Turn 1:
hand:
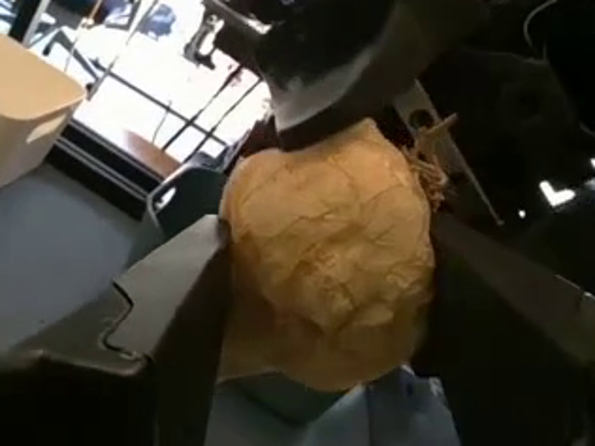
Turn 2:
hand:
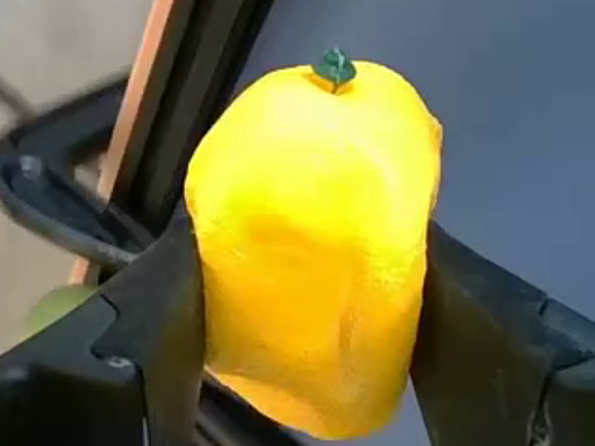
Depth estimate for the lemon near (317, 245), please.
3.2 in
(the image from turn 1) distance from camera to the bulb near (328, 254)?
3.5 in
